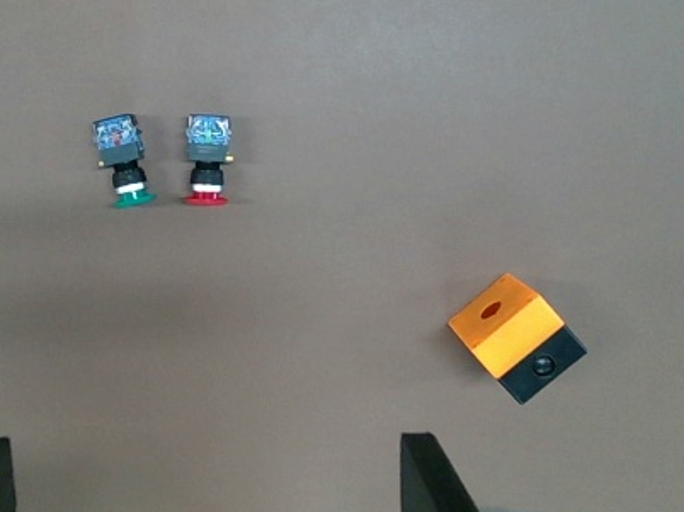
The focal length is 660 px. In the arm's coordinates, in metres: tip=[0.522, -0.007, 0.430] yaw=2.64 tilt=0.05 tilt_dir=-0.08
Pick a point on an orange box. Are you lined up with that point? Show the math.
Orange box: pixel (509, 318)
Spot straight below the gripper: (256, 206)
Gap right in the picture ≈ 0.206 m
Gap up in the picture ≈ -0.083 m
Picture right, in the arm's axes = (cos(yaw), sin(yaw)) = (cos(2.64), sin(2.64)) = (-0.877, 0.481)
Picture up, in the arm's axes = (-sin(yaw), cos(yaw)) = (-0.481, -0.877)
Move = gap right · picture right + gap up · picture up = 0.206 · (-0.877, 0.481) + (-0.083) · (-0.481, -0.877) = (-0.141, 0.172) m
Target = tip + move = (0.522, -0.007) + (-0.141, 0.172) = (0.381, 0.165) m
Length of the move = √((-0.141)² + 0.172²) = 0.222 m
Lined up (within 0.02 m)? 0.222 ≥ 0.02, so no
